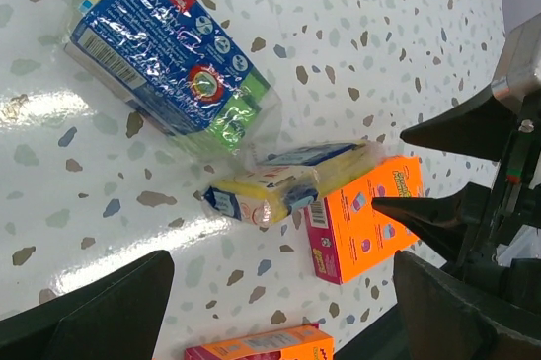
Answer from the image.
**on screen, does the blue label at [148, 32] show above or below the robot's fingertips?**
Above

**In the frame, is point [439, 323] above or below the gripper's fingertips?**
Below

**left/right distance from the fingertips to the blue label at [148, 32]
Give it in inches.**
Left by 3.2 in

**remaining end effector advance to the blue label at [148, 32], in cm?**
14.2 cm

